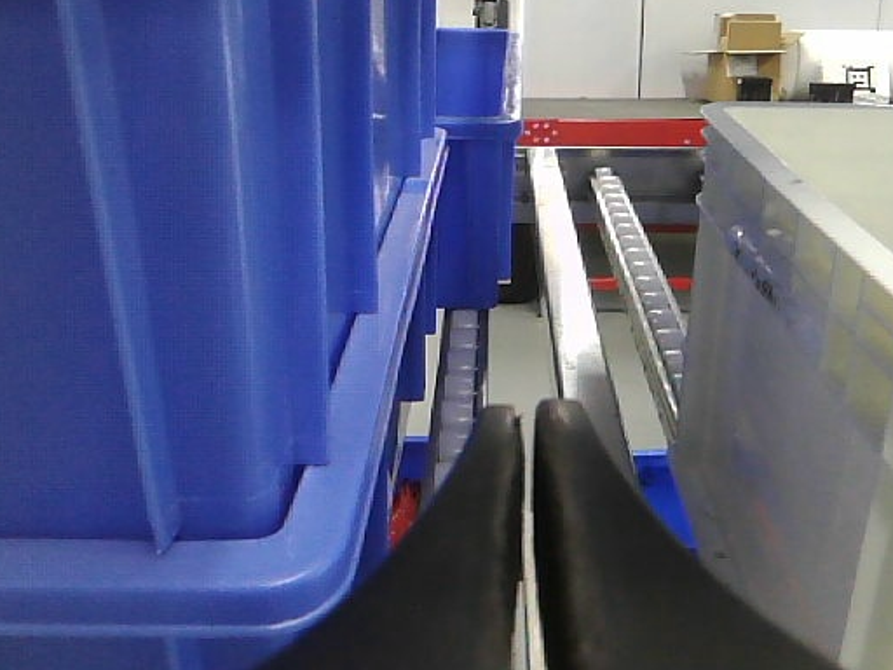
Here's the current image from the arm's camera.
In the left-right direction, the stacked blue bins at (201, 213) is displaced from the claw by 7 centimetres to the left.
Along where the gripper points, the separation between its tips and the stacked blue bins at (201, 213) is 8 centimetres.
